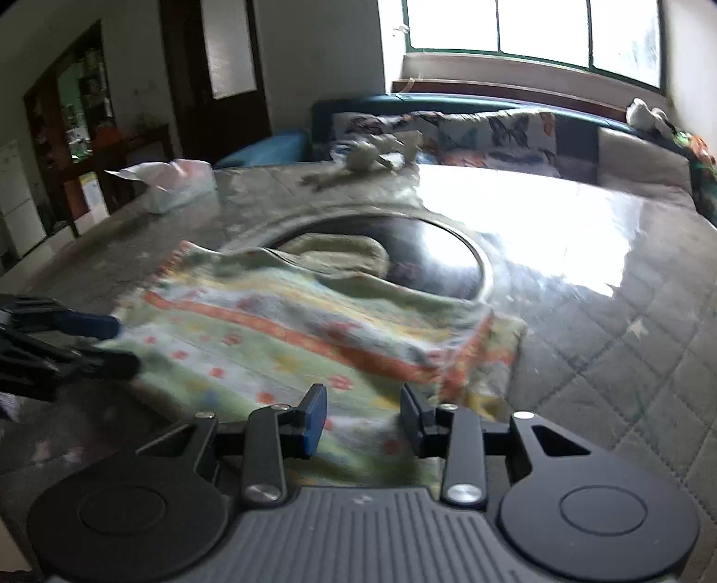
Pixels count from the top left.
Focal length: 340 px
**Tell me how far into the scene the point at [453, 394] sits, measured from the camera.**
It's 0.16 metres away.

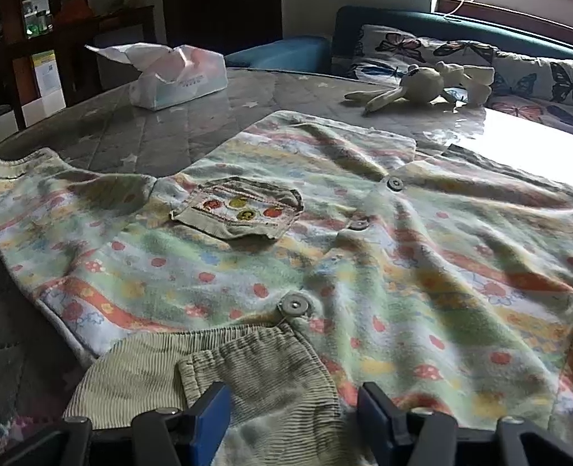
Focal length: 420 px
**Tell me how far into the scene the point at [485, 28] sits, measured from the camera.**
It's 1.46 metres away.

